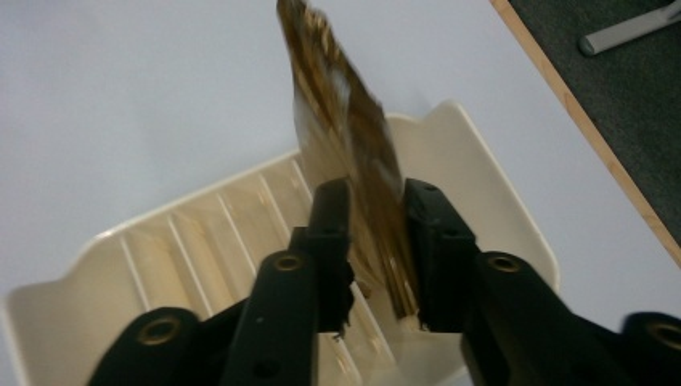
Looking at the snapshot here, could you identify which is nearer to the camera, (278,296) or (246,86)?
(278,296)

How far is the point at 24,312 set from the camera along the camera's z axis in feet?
0.496

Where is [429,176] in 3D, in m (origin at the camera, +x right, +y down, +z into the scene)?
(0.058, -0.011, 0.227)

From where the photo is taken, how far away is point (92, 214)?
241 millimetres

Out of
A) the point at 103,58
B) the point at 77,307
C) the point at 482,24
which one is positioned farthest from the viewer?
the point at 482,24

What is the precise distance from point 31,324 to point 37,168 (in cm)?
14.3

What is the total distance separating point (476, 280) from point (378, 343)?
0.434 ft

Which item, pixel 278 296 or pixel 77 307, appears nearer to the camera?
pixel 278 296

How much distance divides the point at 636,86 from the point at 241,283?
147.5 cm

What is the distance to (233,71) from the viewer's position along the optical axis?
11.12 inches

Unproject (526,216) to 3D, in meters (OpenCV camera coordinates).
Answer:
(0.097, 0.012, 0.182)

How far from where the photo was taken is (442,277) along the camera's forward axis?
0.077 metres

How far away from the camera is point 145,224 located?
0.199 meters

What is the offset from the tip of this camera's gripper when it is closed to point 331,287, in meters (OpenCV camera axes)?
(-0.011, 0.014, -0.036)

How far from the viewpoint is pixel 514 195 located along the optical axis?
184 millimetres

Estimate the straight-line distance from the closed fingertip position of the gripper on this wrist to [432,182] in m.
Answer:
0.126

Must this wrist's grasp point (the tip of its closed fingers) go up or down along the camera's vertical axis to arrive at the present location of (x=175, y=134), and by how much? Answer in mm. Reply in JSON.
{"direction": "up", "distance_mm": 51}

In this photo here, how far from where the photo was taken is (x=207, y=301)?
0.750ft

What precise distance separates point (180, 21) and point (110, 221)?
17.0 centimetres

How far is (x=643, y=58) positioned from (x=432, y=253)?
1.593m

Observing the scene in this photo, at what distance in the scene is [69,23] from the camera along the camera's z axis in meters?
0.275

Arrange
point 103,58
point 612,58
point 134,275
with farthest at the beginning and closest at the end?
1. point 612,58
2. point 103,58
3. point 134,275

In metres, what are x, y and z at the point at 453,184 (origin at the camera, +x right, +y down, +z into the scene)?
(0.069, -0.005, 0.213)

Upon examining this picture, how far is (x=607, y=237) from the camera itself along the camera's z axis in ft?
0.950

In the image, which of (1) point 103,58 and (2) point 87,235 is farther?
(1) point 103,58

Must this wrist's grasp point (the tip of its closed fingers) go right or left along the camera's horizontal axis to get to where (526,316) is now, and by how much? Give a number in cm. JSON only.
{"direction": "right", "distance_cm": 2.2}

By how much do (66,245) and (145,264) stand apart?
6.4cm
